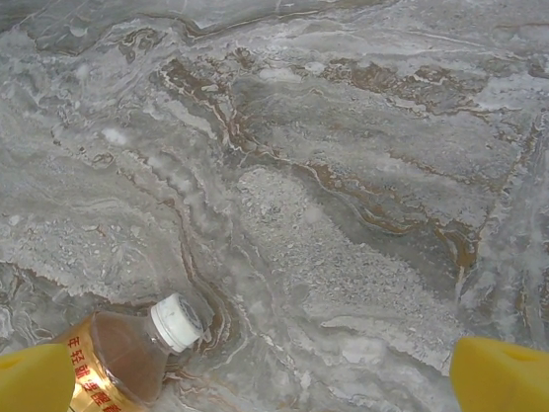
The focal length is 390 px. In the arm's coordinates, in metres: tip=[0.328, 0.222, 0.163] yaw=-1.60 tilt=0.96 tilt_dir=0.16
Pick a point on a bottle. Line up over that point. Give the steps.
Bottle: pixel (119, 351)
Where the gripper would land: (332, 393)
Gap right in the picture ≈ -0.104 m
Gap up in the picture ≈ 0.021 m
Picture right, in the arm's axes = (cos(yaw), sin(yaw)) = (cos(-1.60), sin(-1.60)) = (-0.029, -1.000)
Picture up, in the arm's axes = (-sin(yaw), cos(yaw)) = (1.000, -0.029)
Move = gap right · picture right + gap up · picture up = -0.104 · (-0.029, -1.000) + 0.021 · (1.000, -0.029) = (0.024, 0.103) m
New position = tip + move = (0.328, 0.222) + (0.024, 0.103) = (0.352, 0.325) m
Distance to move = √(0.024² + 0.103²) = 0.106 m
Lined up before moving (within 0.02 m)? 0.106 ≥ 0.02, so no
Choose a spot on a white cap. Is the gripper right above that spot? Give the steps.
White cap: pixel (174, 317)
Where the gripper would land: (332, 393)
Gap right in the picture ≈ -0.077 m
Gap up in the picture ≈ 0.039 m
Picture right, in the arm's axes = (cos(yaw), sin(yaw)) = (cos(-1.60), sin(-1.60)) = (-0.029, -1.000)
Picture up, in the arm's axes = (-sin(yaw), cos(yaw)) = (1.000, -0.029)
Move = gap right · picture right + gap up · picture up = -0.077 · (-0.029, -1.000) + 0.039 · (1.000, -0.029) = (0.041, 0.076) m
New position = tip + move = (0.328, 0.222) + (0.041, 0.076) = (0.369, 0.298) m
Distance to move = √(0.041² + 0.076²) = 0.086 m
Lined up (within 0.02 m)? 0.086 ≥ 0.02, so no
